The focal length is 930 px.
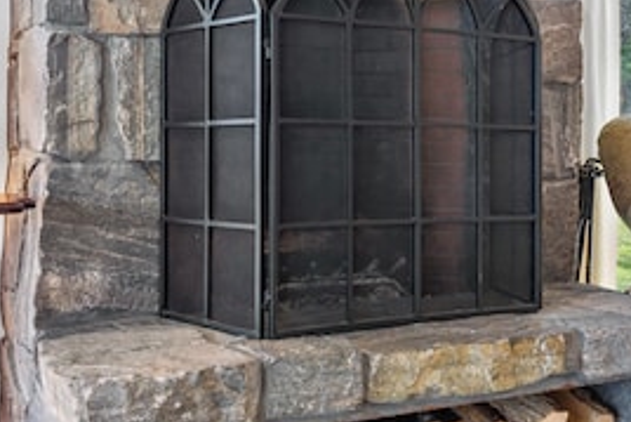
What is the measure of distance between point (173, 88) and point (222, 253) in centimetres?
38

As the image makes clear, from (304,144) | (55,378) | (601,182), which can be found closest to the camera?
(55,378)

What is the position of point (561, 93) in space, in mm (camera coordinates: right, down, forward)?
(654, -313, 2423)

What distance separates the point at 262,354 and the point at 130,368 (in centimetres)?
23

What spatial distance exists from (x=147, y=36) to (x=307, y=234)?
542mm

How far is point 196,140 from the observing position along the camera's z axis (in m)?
1.89

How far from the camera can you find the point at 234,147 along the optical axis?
1.79 m

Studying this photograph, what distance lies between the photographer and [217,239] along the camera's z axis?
6.03 ft

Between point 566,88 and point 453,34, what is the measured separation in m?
0.60

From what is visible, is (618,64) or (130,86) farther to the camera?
(618,64)

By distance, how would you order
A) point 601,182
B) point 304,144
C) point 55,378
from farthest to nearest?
point 601,182, point 304,144, point 55,378

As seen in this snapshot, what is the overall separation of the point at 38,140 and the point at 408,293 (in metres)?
0.82

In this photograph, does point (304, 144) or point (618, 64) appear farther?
point (618, 64)

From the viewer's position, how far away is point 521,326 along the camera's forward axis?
6.23 ft

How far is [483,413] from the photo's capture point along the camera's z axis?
2061mm

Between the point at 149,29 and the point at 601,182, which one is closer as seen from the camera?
the point at 149,29

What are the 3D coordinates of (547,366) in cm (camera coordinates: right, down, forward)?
(46, 31, 186)

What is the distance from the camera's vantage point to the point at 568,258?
8.08 ft

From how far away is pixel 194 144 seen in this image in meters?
1.90

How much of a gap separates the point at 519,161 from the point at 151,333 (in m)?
0.89

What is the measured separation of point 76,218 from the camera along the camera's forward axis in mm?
1902

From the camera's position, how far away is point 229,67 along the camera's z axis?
1.79m

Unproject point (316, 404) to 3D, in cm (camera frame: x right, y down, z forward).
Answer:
(0, 33, 163)
